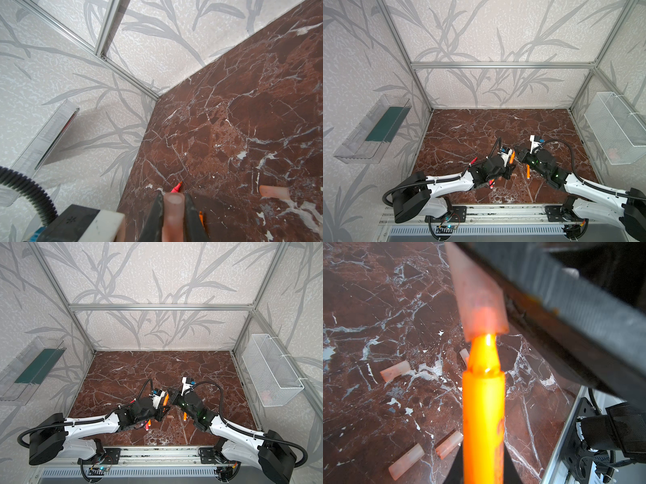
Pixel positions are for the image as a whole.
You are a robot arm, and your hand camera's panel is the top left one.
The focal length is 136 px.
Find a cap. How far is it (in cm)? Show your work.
Pixel: (173, 215)
Endpoints: (164, 216), (184, 217)
Apparent size = sqrt((184 - 164)^2 + (217 - 216)^2) = 20 px
Real size: about 1.1 cm
Distance from the camera = focal length * real size / apparent size = 136 * 1.1 / 20 = 7.5 cm
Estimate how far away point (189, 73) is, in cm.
65.3
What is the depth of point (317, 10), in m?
0.299
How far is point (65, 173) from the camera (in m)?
0.576
